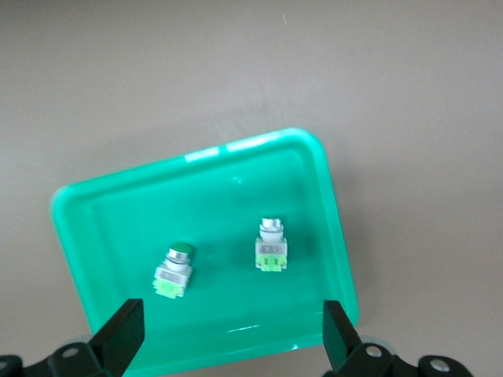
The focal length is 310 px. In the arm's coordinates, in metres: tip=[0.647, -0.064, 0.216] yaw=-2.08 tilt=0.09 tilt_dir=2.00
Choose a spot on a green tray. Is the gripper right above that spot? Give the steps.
Green tray: pixel (205, 199)
Where the gripper would land: (255, 212)
Error right in the image ≈ -0.063 m
Error up in the image ≈ 0.018 m
Image right, in the arm's axes = (cos(yaw), sin(yaw)) = (cos(-2.08), sin(-2.08)) = (-0.487, -0.873)
Image up, in the arm's axes = (-sin(yaw), cos(yaw)) = (0.873, -0.487)
Move = error right × image right + error up × image up = -0.063 × (-0.487, -0.873) + 0.018 × (0.873, -0.487) = (0.046, 0.046) m
Target = tip + move = (0.647, -0.064) + (0.046, 0.046) = (0.693, -0.018) m
Distance to move = √(0.046² + 0.046²) = 0.065 m
Lined up (within 0.02 m)? 0.065 ≥ 0.02, so no
